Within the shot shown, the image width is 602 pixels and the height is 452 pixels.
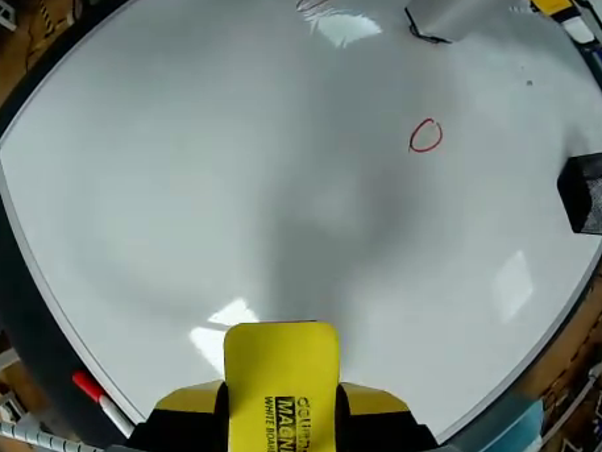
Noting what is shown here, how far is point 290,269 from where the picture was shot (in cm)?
19.2

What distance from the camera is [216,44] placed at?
7.56 inches

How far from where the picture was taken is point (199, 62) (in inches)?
7.52

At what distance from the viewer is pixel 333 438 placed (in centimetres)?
8.4

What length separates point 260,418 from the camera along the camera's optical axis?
0.283ft

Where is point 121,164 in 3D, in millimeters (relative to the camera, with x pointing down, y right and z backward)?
(-55, -141, -186)

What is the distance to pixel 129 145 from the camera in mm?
187

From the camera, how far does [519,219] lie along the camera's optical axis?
205 millimetres

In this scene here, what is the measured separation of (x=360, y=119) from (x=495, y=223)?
14.7 cm

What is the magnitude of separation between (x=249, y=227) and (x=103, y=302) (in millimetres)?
142

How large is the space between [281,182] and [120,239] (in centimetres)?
13.3

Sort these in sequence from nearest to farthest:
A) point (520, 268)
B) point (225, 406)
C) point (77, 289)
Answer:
1. point (225, 406)
2. point (77, 289)
3. point (520, 268)

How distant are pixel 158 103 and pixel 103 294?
6.46 inches

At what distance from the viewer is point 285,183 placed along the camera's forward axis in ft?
0.63

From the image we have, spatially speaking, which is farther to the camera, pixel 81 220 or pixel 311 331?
pixel 81 220

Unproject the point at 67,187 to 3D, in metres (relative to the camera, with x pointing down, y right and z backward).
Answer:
(-0.044, -0.206, -0.183)

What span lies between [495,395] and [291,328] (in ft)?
0.92

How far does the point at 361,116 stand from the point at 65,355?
1.149 feet

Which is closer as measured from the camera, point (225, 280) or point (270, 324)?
point (270, 324)

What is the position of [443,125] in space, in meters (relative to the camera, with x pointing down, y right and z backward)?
(-0.087, 0.119, -0.201)

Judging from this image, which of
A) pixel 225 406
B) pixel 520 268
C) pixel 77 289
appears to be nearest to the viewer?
pixel 225 406

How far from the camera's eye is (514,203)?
0.672 ft

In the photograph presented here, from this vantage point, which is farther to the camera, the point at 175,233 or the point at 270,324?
the point at 175,233
